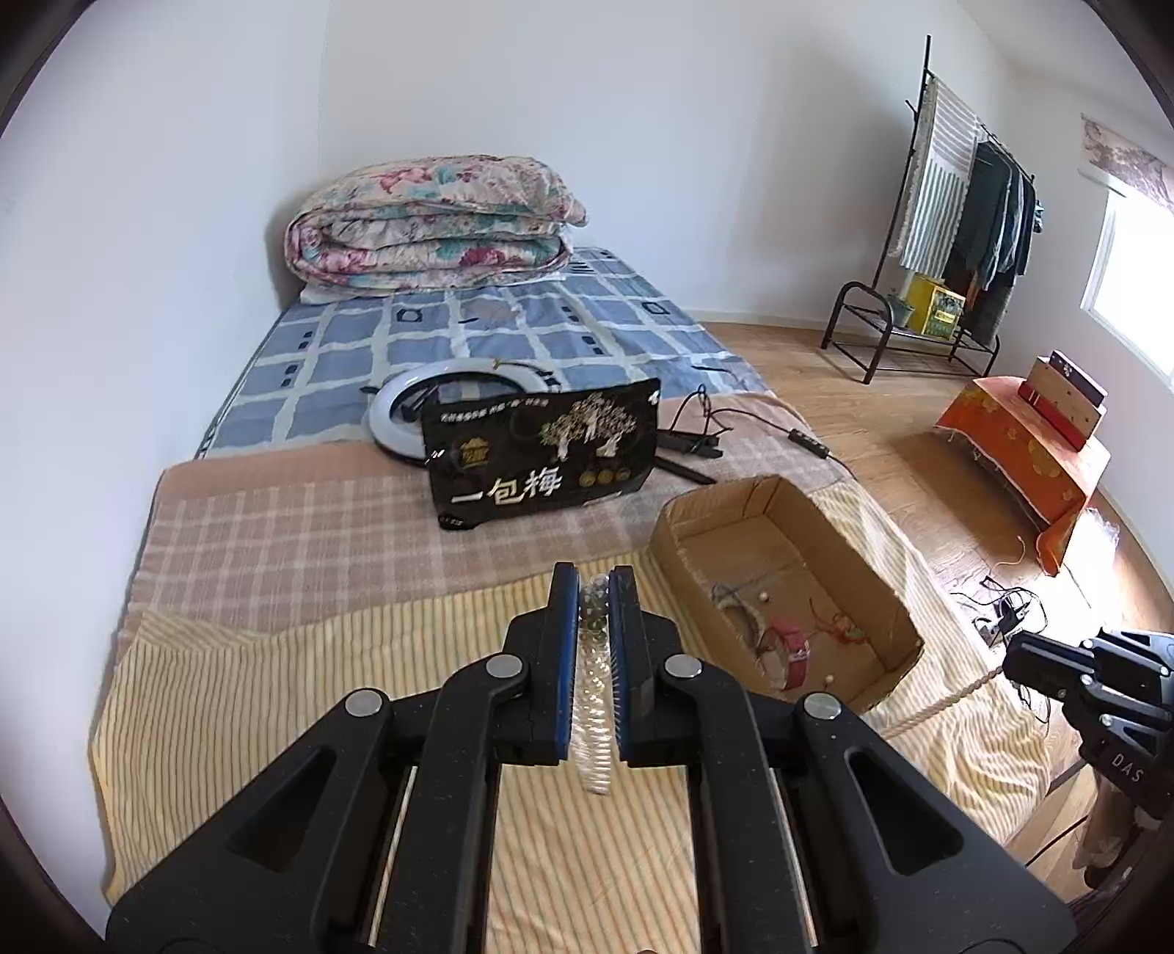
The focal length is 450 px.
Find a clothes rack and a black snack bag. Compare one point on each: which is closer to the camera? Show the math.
Clothes rack: at (878, 319), depth ≈ 165.7 cm
Black snack bag: at (511, 455), depth ≈ 42.2 cm
Compare the depths: 42.2 < 165.7
Closer to the camera: black snack bag
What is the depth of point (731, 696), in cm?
6.9
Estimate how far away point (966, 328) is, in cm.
186.0
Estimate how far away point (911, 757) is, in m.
0.275
